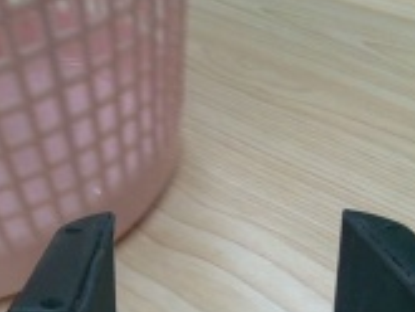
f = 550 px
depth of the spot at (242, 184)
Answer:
23.9 centimeters.
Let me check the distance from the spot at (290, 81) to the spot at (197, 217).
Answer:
11.0 centimeters.
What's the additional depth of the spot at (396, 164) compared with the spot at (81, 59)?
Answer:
8.5 centimeters.
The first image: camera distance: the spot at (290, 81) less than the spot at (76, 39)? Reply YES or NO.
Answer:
NO.
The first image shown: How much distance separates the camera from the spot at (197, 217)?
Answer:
22.5 centimeters.
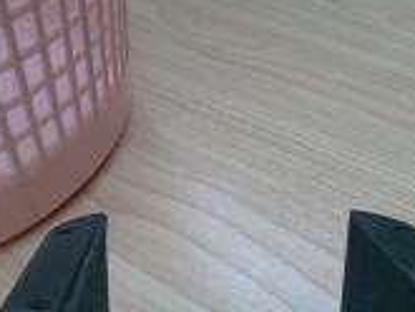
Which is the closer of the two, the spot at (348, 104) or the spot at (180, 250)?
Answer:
The spot at (180, 250).
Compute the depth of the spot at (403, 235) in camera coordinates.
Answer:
9.1 centimeters.
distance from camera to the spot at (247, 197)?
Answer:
20.5 centimeters.
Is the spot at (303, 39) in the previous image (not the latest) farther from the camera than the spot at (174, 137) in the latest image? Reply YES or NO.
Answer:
YES.
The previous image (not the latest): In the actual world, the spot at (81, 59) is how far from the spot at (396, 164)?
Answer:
14.9 centimeters.
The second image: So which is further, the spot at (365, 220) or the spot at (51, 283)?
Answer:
The spot at (365, 220).
